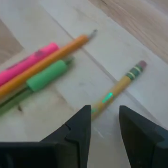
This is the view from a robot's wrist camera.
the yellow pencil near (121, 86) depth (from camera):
0.124 metres
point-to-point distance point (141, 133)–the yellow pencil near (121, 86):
0.060 metres
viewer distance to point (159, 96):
0.119 metres
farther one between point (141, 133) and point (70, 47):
point (70, 47)
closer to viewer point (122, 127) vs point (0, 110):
point (122, 127)
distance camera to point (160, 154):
0.053 metres
